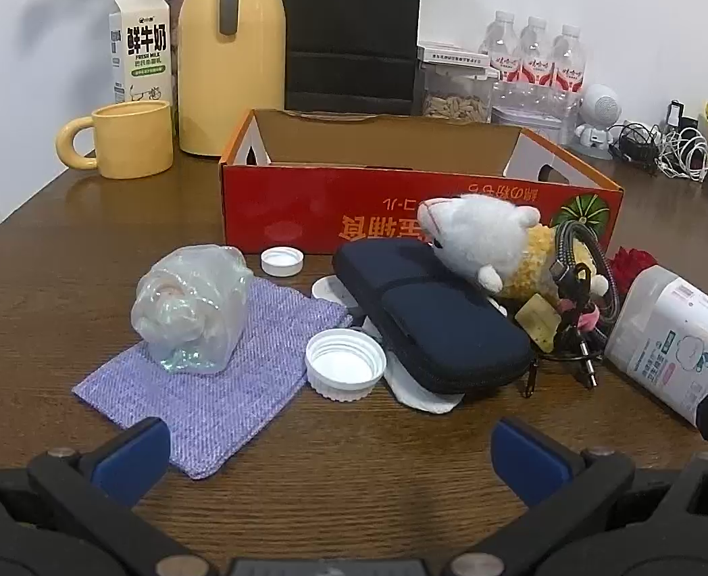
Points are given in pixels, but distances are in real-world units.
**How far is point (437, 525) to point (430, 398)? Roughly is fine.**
roughly 7 cm

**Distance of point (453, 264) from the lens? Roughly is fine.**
roughly 27 cm

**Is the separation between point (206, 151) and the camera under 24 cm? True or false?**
false

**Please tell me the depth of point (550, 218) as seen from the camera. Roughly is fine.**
roughly 39 cm

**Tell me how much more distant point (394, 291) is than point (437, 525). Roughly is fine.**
roughly 8 cm

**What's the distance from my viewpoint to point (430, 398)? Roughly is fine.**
roughly 25 cm

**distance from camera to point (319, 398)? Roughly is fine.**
roughly 25 cm

